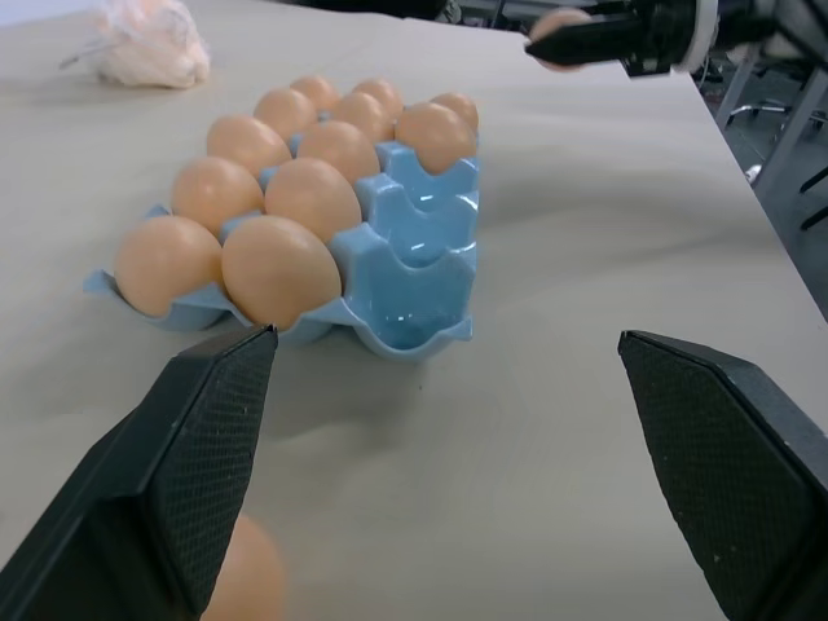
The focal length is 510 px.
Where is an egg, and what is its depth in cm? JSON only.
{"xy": [168, 258], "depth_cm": 17.8}
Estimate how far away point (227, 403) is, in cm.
7.6
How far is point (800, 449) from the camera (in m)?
0.06
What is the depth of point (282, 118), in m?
0.28
